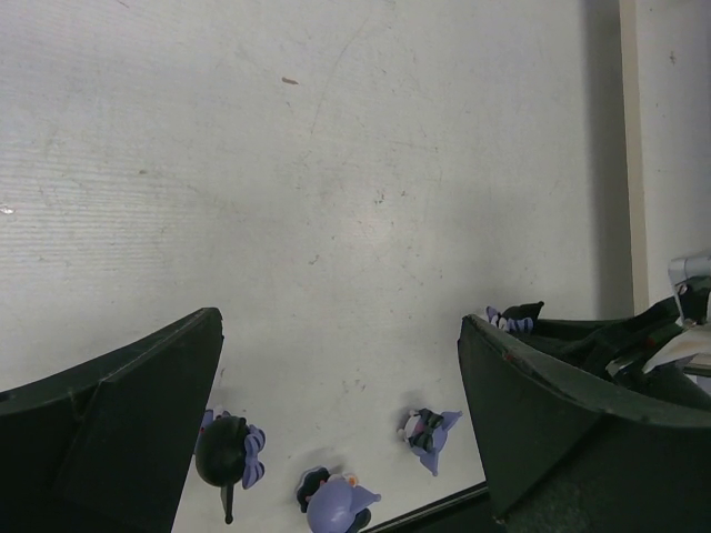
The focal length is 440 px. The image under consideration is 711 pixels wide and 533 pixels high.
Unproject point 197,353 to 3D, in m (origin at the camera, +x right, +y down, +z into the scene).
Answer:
(-0.046, 0.024, 0.127)

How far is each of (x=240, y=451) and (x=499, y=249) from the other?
12.32 inches

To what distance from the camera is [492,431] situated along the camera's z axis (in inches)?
4.38

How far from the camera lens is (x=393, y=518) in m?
0.36

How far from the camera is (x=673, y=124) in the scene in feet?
1.69

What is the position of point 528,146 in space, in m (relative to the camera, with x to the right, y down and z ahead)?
(0.188, -0.135, 0.466)

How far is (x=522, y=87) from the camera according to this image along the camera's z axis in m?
0.46

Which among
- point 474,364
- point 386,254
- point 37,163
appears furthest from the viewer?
point 386,254

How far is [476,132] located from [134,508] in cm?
41.2

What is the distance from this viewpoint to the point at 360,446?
34.4 cm

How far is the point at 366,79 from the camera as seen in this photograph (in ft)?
1.15

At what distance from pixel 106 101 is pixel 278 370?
199 millimetres

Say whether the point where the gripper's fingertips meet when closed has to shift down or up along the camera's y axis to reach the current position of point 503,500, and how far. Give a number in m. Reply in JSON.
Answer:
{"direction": "down", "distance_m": 0.037}

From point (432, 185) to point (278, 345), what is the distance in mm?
196

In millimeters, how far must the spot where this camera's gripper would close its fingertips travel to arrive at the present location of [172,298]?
160

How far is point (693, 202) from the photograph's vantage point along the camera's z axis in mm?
544

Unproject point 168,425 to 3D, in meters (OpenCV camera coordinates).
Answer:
(-0.046, 0.039, 0.108)

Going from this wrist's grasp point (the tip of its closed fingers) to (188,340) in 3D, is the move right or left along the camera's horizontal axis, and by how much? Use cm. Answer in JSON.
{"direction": "left", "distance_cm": 4.1}

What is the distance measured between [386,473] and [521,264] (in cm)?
24.9

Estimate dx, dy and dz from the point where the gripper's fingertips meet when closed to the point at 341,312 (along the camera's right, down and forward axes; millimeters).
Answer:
(-4, 14, 187)

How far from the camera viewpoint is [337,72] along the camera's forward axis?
337 millimetres

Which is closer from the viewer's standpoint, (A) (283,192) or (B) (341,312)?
(A) (283,192)

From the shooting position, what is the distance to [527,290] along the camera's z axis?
1.511ft

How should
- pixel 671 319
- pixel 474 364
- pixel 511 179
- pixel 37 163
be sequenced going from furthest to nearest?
pixel 511 179, pixel 671 319, pixel 37 163, pixel 474 364

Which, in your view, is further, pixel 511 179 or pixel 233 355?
pixel 511 179

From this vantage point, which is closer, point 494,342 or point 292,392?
point 494,342

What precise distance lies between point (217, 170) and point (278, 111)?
64 millimetres
